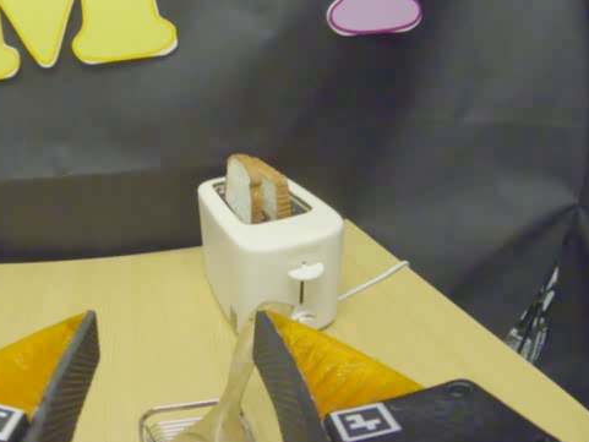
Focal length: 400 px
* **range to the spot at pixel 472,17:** 53.5 centimetres.
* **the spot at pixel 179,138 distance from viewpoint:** 53.3 centimetres.
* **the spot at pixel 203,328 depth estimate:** 47.1 centimetres.
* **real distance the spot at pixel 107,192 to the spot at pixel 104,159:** 6.0 centimetres.
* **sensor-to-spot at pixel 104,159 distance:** 51.7 centimetres.
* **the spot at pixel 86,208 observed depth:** 55.0 centimetres.
